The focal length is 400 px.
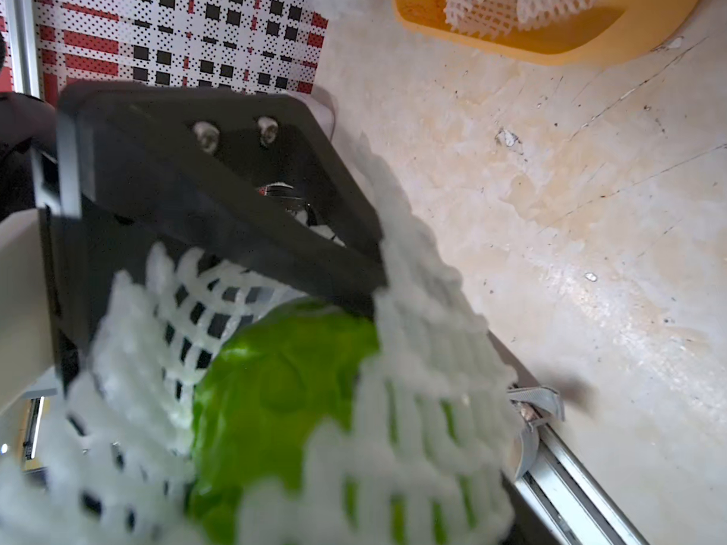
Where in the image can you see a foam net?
[419, 339]

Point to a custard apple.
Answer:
[277, 390]

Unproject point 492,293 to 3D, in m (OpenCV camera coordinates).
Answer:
(0.112, 0.016, 0.371)

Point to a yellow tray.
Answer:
(547, 52)

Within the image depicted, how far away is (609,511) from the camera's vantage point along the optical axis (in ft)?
0.984

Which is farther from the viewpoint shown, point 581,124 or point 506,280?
point 506,280

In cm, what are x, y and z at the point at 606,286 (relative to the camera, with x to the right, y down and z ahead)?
(16.3, 0.8, 29.5)

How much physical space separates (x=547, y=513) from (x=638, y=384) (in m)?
0.124

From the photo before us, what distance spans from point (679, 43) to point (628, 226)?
10.4cm

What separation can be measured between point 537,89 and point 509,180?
69mm

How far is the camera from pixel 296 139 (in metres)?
0.105

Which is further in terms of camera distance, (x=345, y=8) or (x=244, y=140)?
(x=345, y=8)

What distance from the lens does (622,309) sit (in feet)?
0.943

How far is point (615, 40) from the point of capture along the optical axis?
0.755 ft

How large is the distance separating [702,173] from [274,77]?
63.3 cm

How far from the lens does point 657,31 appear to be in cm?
24.2

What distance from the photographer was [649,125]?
0.881 ft

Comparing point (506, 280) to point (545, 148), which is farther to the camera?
point (506, 280)

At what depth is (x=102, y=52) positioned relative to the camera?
0.545 meters

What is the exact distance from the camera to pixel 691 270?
257 millimetres
